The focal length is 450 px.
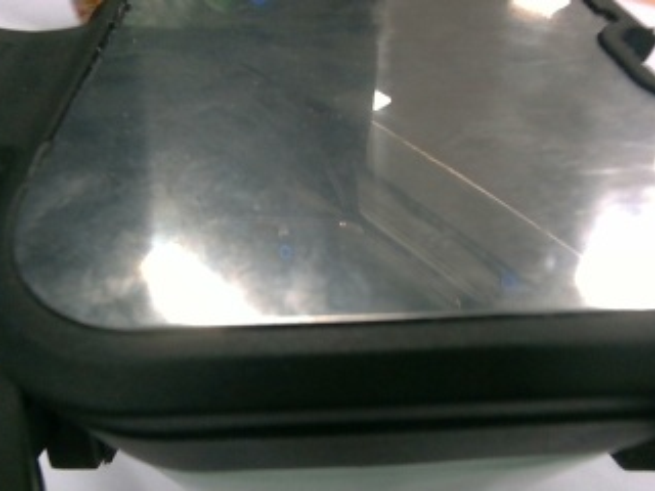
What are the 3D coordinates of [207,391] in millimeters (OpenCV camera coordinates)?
(-15, 19, 56)

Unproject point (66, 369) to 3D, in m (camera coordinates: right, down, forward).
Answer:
(-0.034, 0.016, 0.055)

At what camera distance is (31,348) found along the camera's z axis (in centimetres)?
5.6

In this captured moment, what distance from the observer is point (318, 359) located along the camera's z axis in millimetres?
57

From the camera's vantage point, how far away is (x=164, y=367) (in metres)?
0.06

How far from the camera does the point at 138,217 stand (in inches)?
2.68

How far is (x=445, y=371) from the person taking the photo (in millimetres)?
59

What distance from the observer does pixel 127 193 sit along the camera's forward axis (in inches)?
2.78

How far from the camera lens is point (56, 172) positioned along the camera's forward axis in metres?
0.07

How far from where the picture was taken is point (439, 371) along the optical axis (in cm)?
5.9

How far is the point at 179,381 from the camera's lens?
5.6 cm

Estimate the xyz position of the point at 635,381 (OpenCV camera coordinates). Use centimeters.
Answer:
(4.2, 1.8, 6.2)
